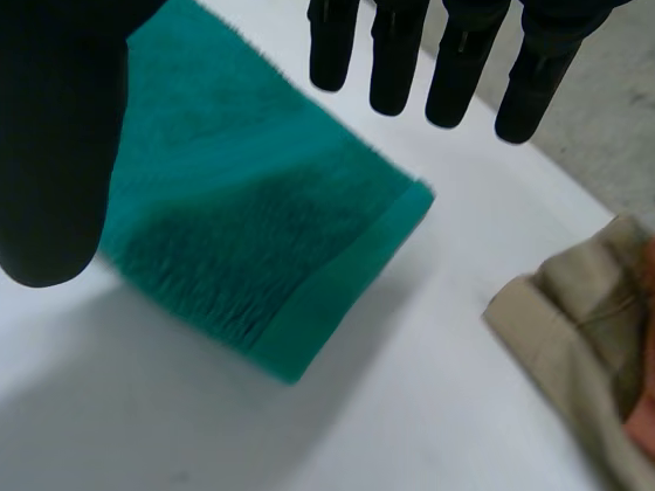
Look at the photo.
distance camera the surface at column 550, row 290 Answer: The surface at column 550, row 290 sits about 249 mm away.
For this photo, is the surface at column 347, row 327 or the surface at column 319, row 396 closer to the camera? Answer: That would be the surface at column 319, row 396.
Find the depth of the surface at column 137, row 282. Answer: Approximately 154 mm.
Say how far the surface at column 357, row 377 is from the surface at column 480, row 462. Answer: About 60 mm, straight-line.
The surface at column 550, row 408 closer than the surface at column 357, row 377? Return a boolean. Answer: false
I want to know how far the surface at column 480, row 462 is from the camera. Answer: Approximately 182 mm.
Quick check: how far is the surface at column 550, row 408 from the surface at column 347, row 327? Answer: Roughly 116 mm in a straight line.
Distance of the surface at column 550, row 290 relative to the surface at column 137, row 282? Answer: That's roughly 207 mm.
